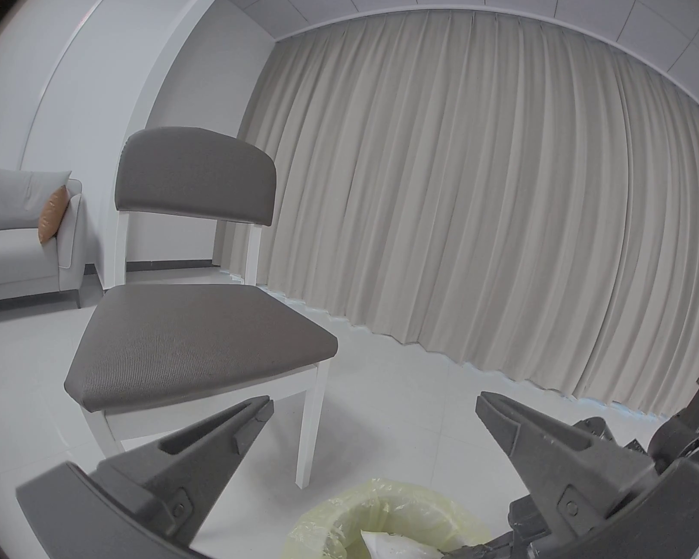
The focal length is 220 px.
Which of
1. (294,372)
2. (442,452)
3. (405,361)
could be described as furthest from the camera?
(405,361)

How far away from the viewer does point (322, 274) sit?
1743mm

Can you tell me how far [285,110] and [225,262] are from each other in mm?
1673

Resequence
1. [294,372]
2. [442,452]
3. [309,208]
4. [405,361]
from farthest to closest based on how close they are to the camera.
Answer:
[309,208]
[405,361]
[442,452]
[294,372]

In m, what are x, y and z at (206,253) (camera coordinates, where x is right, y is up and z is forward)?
(-1.597, 0.293, 2.252)

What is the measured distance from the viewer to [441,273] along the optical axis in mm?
1369

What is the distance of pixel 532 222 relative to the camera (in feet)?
3.403

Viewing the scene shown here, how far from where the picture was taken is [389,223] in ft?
4.944

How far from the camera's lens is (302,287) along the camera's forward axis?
1.876 m

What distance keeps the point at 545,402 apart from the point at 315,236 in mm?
1981

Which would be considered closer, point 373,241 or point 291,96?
point 373,241

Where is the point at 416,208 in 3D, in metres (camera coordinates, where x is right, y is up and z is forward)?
(0.433, 0.469, 1.390)

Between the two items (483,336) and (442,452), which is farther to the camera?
(483,336)

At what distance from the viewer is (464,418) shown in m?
0.782

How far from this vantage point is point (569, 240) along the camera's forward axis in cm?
93.9

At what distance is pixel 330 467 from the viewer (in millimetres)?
511

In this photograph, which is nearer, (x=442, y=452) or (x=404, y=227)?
(x=442, y=452)

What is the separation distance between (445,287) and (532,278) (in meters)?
0.555

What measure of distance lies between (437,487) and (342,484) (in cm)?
28.3

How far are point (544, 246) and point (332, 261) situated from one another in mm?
1473

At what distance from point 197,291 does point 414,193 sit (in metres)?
1.336

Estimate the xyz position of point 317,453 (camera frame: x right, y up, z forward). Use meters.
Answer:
(-0.105, -0.516, 0.552)

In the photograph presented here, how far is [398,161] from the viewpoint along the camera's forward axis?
4.673 ft
